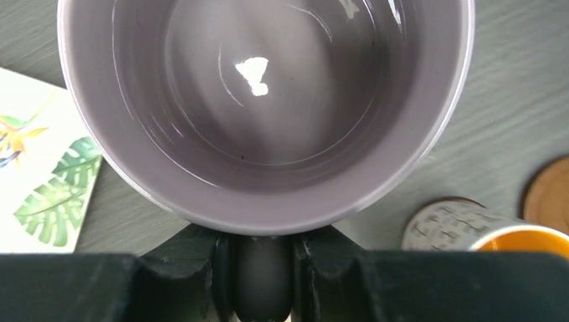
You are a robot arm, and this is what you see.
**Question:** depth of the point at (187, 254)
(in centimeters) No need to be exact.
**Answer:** About 8 centimeters.

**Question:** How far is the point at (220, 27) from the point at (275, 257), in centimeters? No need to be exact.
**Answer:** Around 10 centimeters.

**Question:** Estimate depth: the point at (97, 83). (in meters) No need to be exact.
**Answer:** The camera is 0.09 meters from the point at (97, 83).

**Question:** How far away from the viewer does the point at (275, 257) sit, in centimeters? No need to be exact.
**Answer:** Estimated at 10 centimeters.

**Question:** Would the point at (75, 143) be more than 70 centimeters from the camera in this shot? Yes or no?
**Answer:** no

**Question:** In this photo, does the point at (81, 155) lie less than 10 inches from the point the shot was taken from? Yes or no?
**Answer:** no

